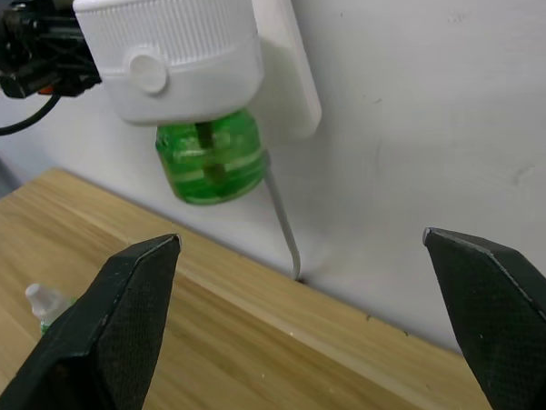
The camera's distance to the surface at column 220, row 252 comes out to 42.5 cm.
Measured from the camera, the closer of the surface at column 12, row 195 and the surface at column 119, row 311 is the surface at column 119, row 311.
Of the surface at column 134, row 322 and the surface at column 372, row 165, nearest the camera position is the surface at column 134, row 322.
